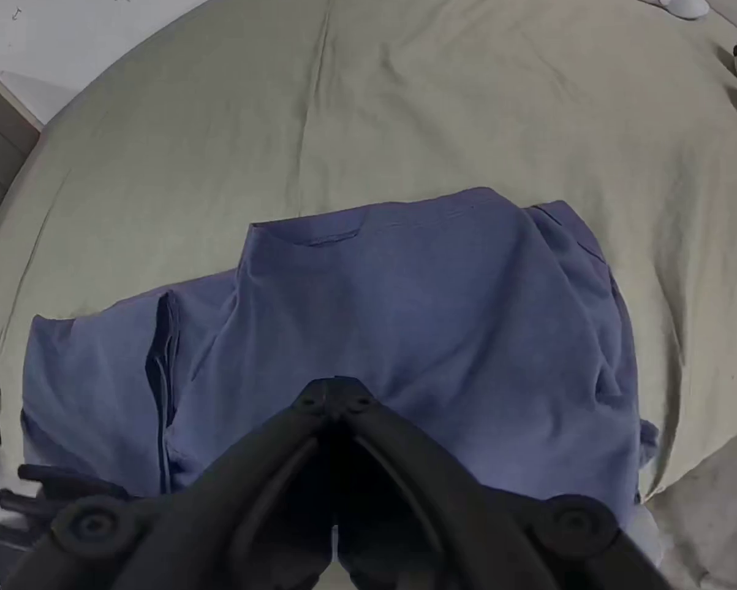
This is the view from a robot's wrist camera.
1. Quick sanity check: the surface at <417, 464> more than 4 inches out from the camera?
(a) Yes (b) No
b
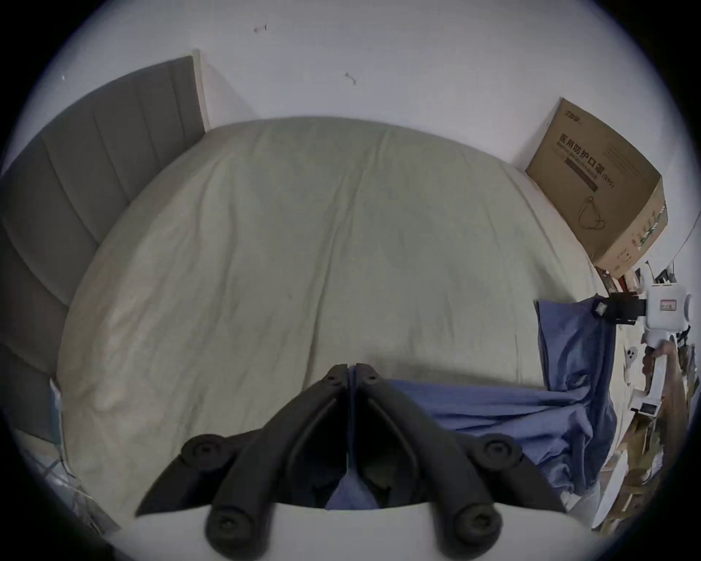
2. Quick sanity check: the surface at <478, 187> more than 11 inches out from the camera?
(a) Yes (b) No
a
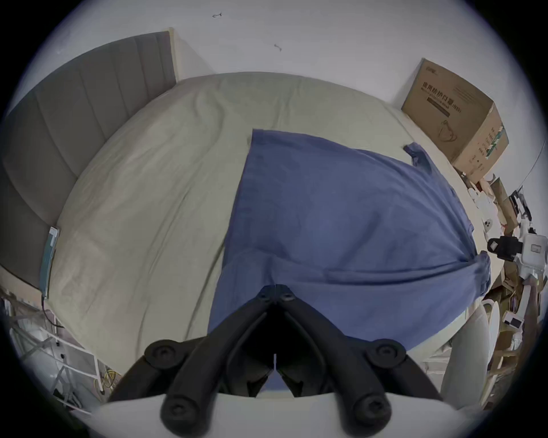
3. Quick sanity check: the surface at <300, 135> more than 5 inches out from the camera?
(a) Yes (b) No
a
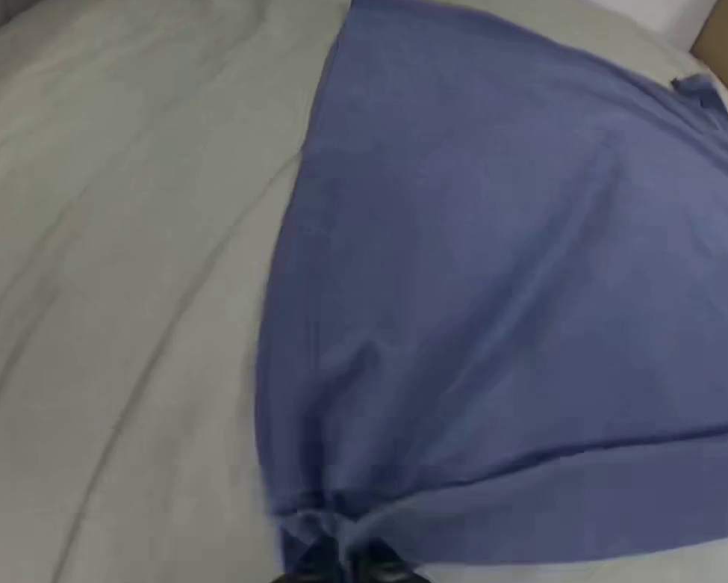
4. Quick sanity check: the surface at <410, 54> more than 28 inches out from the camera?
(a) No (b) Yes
a
